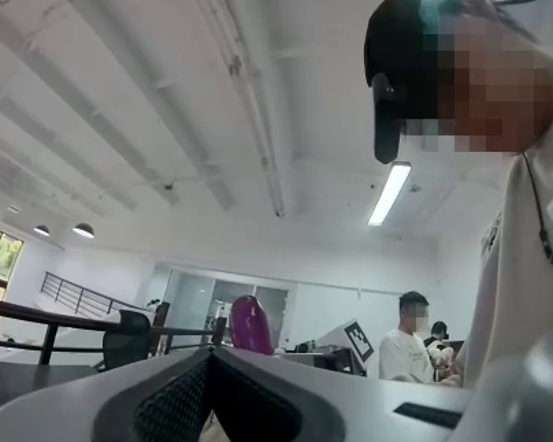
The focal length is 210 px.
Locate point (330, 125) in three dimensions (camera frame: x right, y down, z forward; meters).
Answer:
(0.706, -1.189, 2.608)

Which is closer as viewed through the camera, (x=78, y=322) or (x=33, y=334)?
(x=78, y=322)

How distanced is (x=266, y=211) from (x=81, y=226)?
14.169ft

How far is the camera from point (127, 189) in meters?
4.35

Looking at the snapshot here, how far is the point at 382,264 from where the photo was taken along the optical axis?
3777 mm

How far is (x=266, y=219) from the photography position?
4.50 meters

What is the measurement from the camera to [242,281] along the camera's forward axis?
5.33 meters

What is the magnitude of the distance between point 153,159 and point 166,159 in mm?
291

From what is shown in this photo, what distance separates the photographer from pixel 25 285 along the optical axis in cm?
352.6

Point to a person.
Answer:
[407,342]

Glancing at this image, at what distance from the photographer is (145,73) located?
1.97 meters

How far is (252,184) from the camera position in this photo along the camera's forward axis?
3.87 m

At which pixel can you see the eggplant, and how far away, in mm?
[252, 323], 209 mm

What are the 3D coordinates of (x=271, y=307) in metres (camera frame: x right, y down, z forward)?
(-0.052, 2.188, 5.073)

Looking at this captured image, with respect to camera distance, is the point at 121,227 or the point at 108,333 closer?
the point at 108,333

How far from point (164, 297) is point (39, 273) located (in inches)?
205.42

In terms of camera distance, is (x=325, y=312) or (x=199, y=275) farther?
(x=199, y=275)

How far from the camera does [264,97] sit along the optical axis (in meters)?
2.13

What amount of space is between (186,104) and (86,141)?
247.5 cm
